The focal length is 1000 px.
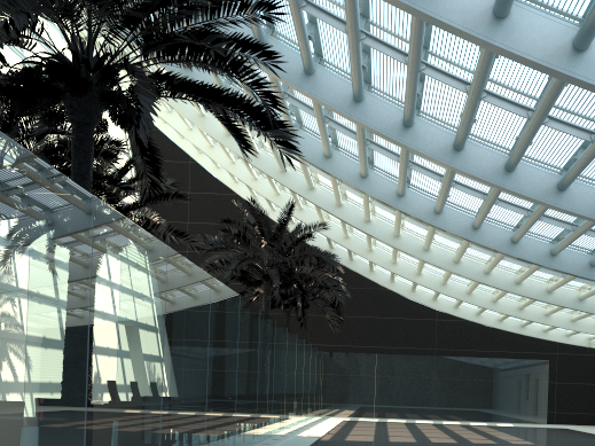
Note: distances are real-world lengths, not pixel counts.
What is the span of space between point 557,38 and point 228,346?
23.4ft

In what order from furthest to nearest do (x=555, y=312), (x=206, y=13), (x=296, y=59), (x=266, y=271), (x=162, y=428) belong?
(x=555, y=312) > (x=266, y=271) > (x=296, y=59) > (x=206, y=13) > (x=162, y=428)

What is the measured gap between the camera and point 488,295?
1379 inches

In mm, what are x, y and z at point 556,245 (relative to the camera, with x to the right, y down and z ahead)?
(5800, 487, 22235)

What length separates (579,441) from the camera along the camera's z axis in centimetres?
2580

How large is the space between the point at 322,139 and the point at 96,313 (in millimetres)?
14015

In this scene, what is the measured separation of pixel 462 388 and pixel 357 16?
28053 millimetres

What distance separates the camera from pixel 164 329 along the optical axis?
36.8ft

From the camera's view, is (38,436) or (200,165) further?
(200,165)

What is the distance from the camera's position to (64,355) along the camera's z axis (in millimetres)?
7758

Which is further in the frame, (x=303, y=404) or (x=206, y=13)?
(x=303, y=404)

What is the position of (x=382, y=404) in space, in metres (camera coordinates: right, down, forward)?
(3.40, 7.29, 39.89)

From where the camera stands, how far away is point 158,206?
43.3 m

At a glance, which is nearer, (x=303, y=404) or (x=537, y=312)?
(x=303, y=404)

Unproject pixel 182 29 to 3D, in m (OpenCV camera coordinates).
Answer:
(-1.31, -2.20, 12.36)

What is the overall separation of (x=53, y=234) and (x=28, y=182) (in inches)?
23.8

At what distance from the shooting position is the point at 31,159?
7.13m

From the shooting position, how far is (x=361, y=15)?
585 inches

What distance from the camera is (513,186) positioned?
17252 millimetres

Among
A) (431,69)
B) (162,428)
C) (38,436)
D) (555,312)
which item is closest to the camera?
(38,436)

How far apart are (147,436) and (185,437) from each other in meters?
2.04

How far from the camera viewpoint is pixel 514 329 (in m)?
40.7

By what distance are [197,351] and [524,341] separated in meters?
30.1
